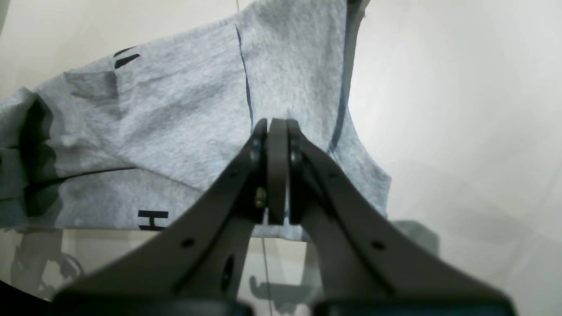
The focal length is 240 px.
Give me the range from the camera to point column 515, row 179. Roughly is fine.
About 148 millimeters.
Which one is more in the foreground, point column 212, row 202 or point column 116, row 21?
Point column 212, row 202.
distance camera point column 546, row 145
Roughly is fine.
About 143 millimeters.
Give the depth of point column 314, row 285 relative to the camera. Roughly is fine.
About 185 millimeters.
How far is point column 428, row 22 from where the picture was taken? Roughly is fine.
About 161 millimeters.
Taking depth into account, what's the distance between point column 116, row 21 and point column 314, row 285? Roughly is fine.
About 313 millimeters.
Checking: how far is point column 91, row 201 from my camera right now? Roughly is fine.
About 247 millimeters.
